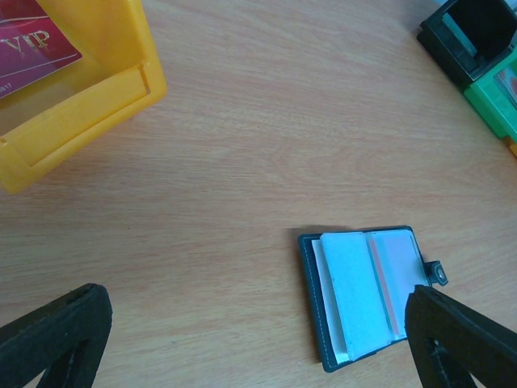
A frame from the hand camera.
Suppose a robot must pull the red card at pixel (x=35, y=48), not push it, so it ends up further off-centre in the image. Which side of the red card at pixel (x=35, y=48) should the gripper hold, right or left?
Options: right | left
left

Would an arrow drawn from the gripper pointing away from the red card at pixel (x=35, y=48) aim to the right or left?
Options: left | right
right

